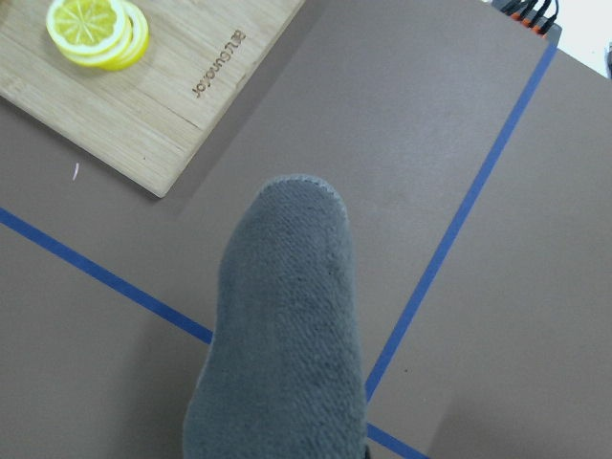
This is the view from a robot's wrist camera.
Work out how far the spot at (516,60) is from the camera's viewpoint. [metres] Roughly is fine. Number only.
0.43
What distance separates the spot at (122,67) from the camera? [metres] Roughly is fine. Number only.
0.36
Determine whether the spot at (132,175) is located at a distance greater than 0.9 m from the camera.
no
What is the distance between the camera and the spot at (135,262)? [metres] Roughly is fine. Number only.
0.36
Let me know the depth of the spot at (129,339). [metres] Roughly is fine. Number only.
0.35
Depth of the spot at (20,119) from the viewer? [metres] Roughly is fine. Number only.
0.37
Measure the spot at (20,119) to the spot at (135,262), straight line. [metres] Roughly is fine. Number only.
0.16
